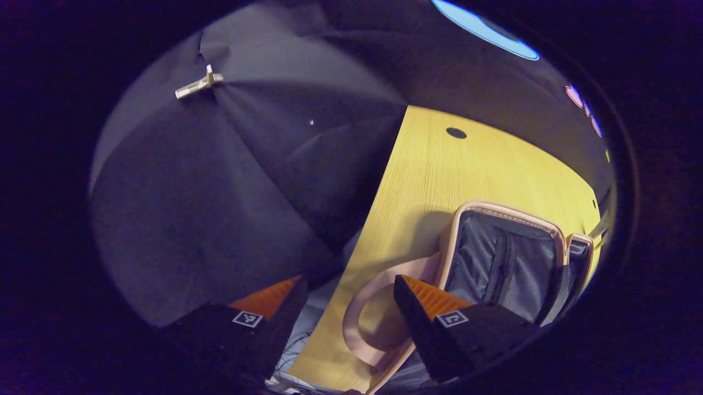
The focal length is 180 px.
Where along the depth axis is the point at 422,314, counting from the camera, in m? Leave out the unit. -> 0.076
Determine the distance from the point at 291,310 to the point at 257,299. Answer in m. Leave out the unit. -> 0.025
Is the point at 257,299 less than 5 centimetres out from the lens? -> No.
